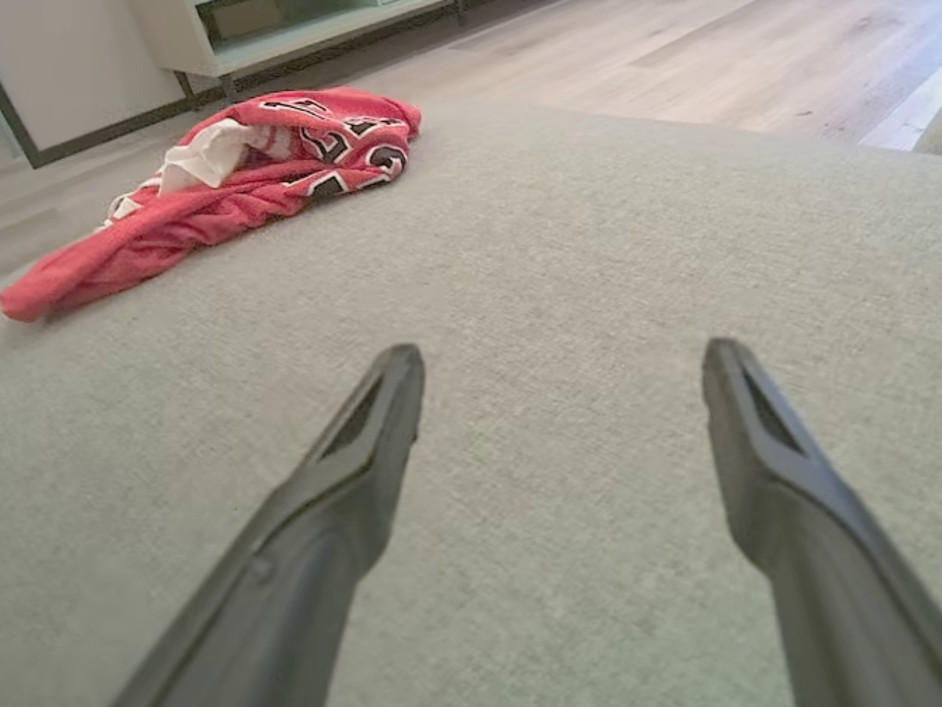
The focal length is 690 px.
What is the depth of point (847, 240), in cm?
28.2
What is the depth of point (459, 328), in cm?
27.6
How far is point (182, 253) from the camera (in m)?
0.39
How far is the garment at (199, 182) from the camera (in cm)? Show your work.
Real size ≈ 6.1 cm
Edges: (182, 139), (224, 242)
Size in pixels = √((224 − 182)² + (242 − 139)²) = 111 px
Distance = focal length × real size / size in pixels = 690 × 6.1 / 111 = 37.9 cm
